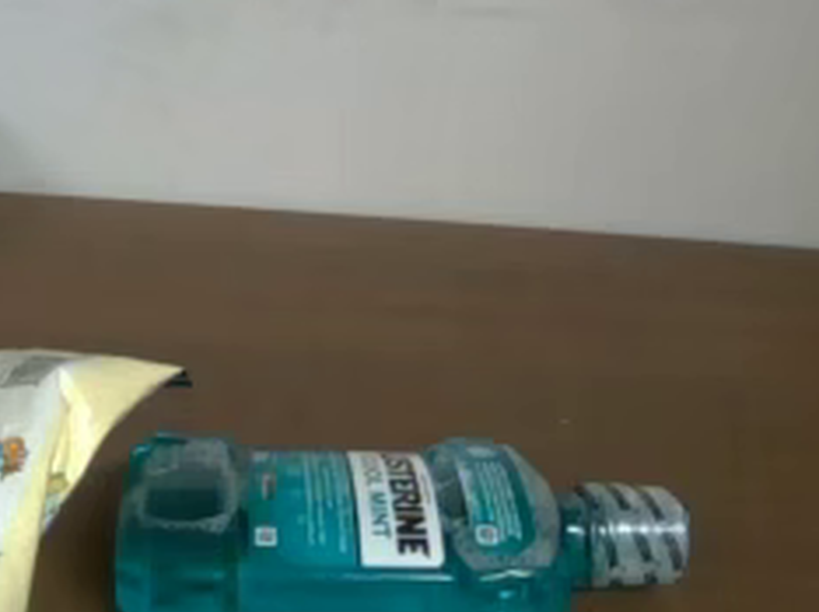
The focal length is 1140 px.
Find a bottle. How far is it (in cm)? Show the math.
Position in the image: (383, 536)
Edges: (120, 532), (687, 538)
Span in the image = √((687 − 120)² + (538 − 532)²) = 567 px
Physical span ≈ 17.4 cm
Depth = focal length × physical span / span in the image = 1140 × 17.4 / 567 = 35.0 cm
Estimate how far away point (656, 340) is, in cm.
52.0
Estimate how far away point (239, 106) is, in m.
0.606
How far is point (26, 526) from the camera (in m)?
0.314
